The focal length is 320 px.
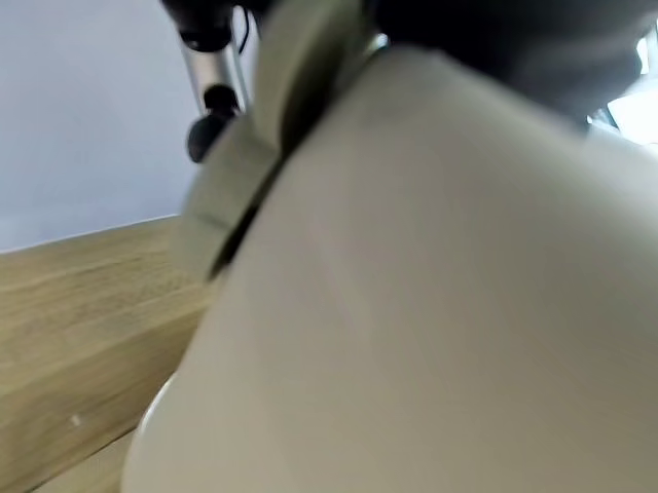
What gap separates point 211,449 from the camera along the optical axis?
0.305ft

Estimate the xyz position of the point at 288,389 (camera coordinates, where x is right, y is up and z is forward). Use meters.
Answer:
(-0.011, -0.028, 0.072)

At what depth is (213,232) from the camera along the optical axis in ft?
0.243

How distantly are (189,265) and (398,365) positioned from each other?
0.176 feet

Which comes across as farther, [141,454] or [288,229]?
[141,454]

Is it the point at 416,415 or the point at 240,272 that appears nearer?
the point at 416,415

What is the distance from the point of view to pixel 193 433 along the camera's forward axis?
98 millimetres

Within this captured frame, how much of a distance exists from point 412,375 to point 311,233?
0.033 metres

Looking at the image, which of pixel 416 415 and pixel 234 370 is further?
pixel 234 370

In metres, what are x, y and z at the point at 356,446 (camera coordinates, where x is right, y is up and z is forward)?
(0.004, -0.036, 0.063)

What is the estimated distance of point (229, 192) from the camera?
0.233 feet

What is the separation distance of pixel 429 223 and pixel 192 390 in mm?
81

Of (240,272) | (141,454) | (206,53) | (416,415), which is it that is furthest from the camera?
(141,454)

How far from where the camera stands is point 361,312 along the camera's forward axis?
0.197 ft

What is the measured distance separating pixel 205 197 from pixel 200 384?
5.3 centimetres

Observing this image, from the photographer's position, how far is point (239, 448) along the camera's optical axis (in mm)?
85

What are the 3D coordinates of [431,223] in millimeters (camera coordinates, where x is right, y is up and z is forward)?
(16, 7, 56)

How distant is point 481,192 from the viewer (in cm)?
5.3

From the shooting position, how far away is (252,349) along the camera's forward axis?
77mm

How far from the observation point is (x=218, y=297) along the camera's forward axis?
83 millimetres

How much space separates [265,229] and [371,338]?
33mm

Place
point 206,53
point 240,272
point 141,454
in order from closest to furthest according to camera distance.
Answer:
point 240,272 < point 206,53 < point 141,454

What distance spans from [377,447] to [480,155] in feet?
0.181
